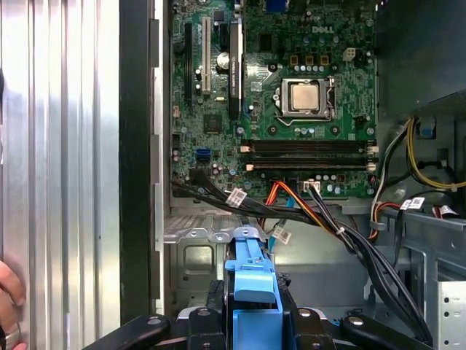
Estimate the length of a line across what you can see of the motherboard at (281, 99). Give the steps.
Actual size: about 24.4 cm
Opposite edges: (172, 99), (375, 99)
Size in the image = 375 - 172 = 203 px
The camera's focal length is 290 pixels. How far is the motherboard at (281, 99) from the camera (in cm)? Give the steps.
Distance from the camera = focal length * actual size / size in the image = 290 * 24.4 / 203 = 34.9 cm
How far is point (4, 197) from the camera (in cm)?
35.1
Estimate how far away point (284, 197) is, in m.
0.316
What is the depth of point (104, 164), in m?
0.353
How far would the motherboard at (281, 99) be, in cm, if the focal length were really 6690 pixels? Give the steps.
Distance from the camera = focal length * actual size / size in the image = 6690 * 24.4 / 203 = 804.1 cm
